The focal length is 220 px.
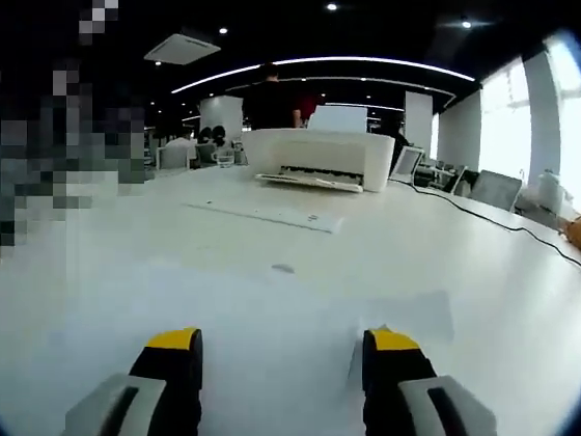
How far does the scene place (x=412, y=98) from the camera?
402.6cm

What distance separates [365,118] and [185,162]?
2.351 m

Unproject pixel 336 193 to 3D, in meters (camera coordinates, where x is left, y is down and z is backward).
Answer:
(-0.104, -0.056, -0.486)

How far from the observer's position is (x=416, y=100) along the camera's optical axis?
4010 millimetres

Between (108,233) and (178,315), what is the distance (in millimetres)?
247

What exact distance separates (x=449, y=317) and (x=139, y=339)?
0.740 feet

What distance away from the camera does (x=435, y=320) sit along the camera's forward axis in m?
0.124

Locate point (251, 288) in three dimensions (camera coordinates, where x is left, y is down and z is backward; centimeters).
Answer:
(3.1, 5.6, -16.6)

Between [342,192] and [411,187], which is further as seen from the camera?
[411,187]

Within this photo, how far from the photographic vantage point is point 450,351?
9.4 centimetres

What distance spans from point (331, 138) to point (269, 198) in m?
0.245

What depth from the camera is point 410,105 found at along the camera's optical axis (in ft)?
13.464

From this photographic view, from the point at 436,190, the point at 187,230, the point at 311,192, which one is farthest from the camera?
the point at 436,190

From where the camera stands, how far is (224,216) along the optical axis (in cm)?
32.9

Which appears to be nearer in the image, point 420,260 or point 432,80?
point 420,260

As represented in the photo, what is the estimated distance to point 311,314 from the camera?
140 mm

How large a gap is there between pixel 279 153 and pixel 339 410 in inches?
24.27

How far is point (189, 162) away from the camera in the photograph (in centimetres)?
248.4

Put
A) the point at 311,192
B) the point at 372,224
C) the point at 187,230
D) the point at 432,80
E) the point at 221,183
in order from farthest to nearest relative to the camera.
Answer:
the point at 432,80 > the point at 221,183 > the point at 311,192 > the point at 372,224 > the point at 187,230

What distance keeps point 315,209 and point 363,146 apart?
0.819 ft

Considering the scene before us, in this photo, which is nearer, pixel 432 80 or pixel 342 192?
pixel 342 192

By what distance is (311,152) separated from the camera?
1.920ft

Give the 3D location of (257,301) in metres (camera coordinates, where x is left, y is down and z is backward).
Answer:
(0.024, 0.061, -0.151)
